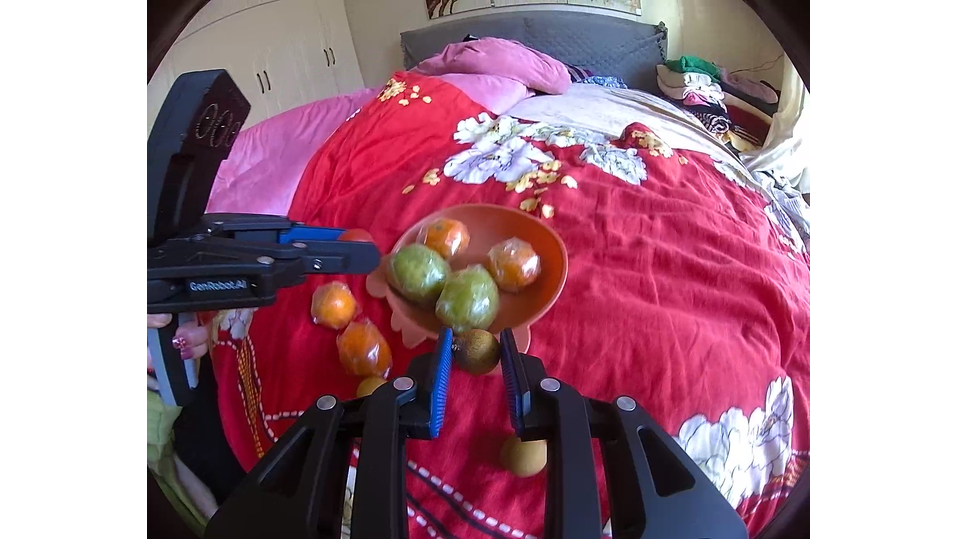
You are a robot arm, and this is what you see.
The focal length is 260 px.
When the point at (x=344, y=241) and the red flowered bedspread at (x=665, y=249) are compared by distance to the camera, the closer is the point at (x=344, y=241).
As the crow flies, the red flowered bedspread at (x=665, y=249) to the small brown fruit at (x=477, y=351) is 7.4 inches.
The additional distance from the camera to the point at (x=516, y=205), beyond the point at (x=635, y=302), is 4.0 inches.
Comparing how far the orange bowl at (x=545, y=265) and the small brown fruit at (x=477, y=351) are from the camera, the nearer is the small brown fruit.
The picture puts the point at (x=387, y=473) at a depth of 1.7 inches.
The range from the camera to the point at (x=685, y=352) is 4.7 inches.
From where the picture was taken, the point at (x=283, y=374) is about 6.3 inches away.
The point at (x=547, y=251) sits 7.6 inches from the camera.
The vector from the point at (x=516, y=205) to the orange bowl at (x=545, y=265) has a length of 3.9 inches.
